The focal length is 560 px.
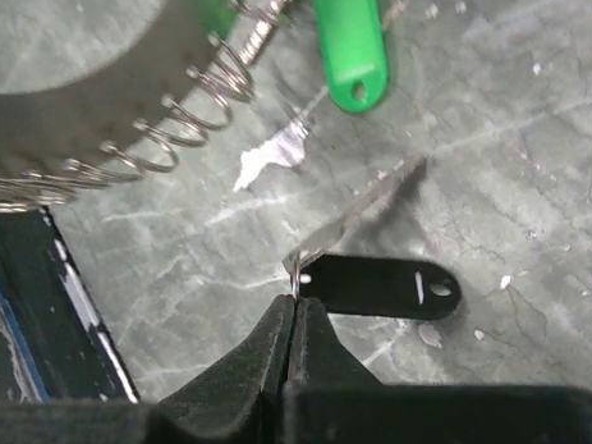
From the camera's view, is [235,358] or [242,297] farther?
[242,297]

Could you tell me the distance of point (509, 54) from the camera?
151 mm

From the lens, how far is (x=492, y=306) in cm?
15.6

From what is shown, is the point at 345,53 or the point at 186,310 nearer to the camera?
the point at 345,53

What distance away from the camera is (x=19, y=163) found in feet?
0.411

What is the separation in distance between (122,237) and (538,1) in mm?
187

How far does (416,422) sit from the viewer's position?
3.2 cm

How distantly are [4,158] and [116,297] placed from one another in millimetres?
140

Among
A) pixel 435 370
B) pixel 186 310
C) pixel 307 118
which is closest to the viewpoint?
pixel 435 370

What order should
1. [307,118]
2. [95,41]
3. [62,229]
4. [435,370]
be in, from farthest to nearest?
1. [62,229]
2. [95,41]
3. [307,118]
4. [435,370]

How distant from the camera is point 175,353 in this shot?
0.762ft

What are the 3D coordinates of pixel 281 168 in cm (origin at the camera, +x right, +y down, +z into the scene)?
(-0.5, -1.9, 19.7)

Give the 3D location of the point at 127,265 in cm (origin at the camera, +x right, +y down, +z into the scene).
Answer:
(-7.4, 1.9, 24.9)

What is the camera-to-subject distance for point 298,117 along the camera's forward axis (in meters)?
0.193

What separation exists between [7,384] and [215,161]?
187 millimetres

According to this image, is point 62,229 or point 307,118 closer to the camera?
point 307,118

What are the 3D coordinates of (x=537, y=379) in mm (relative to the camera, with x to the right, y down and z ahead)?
(67, 44, 149)

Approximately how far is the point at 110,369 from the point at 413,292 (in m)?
0.159

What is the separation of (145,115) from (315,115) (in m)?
0.062

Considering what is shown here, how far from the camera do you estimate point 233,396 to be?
0.080 m

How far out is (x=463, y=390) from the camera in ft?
0.111

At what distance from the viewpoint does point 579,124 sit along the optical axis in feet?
0.464

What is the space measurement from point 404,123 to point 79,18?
6.81 inches
